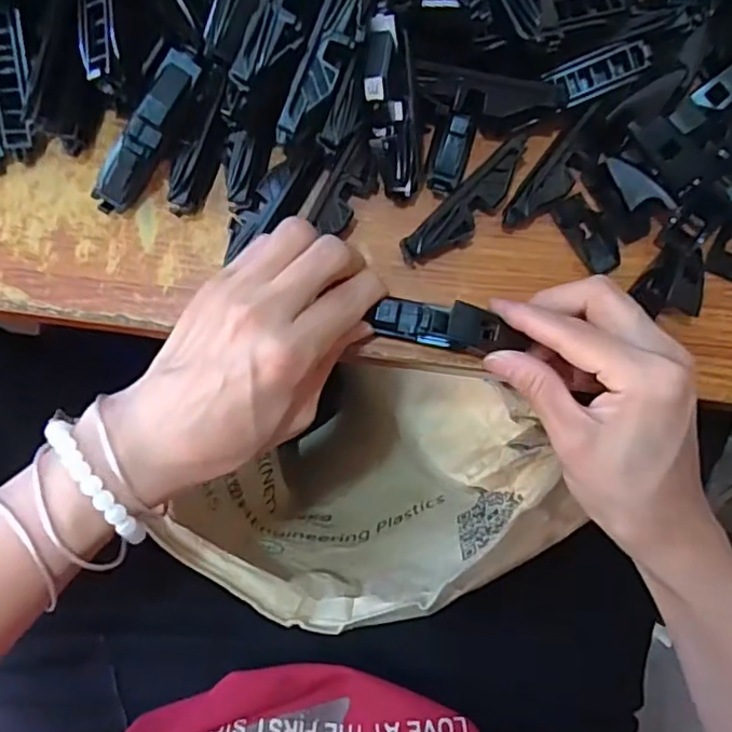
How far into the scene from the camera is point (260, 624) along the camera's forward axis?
39.1cm

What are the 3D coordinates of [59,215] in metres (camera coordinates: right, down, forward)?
(-0.147, -0.072, 0.297)

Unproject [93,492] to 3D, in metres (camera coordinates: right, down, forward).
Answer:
(-0.106, 0.049, 0.241)

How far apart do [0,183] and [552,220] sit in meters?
0.269

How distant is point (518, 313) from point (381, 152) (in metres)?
0.097

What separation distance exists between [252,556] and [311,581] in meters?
0.067

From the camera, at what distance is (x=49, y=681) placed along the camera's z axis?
1.161 feet

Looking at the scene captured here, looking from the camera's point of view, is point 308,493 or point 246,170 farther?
point 308,493

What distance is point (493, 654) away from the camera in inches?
18.49

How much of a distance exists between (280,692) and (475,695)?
0.634 feet

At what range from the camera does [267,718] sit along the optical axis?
0.318 metres

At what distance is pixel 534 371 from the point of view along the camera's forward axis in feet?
0.892

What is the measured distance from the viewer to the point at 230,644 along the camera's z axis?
385 millimetres

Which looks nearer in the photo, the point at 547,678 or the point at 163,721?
the point at 163,721

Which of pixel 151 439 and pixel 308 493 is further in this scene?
pixel 308 493

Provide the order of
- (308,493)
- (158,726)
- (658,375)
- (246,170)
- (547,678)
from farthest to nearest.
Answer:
1. (308,493)
2. (547,678)
3. (158,726)
4. (246,170)
5. (658,375)

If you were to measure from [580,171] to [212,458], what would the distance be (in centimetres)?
22.6

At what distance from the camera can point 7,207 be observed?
296 mm

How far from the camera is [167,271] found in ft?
0.974

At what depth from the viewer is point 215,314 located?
24.8 cm

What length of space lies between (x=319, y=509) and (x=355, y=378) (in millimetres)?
160

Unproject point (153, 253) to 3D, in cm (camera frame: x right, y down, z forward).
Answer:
(-10.2, -5.4, 29.9)

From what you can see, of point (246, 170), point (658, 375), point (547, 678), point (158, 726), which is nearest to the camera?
point (658, 375)
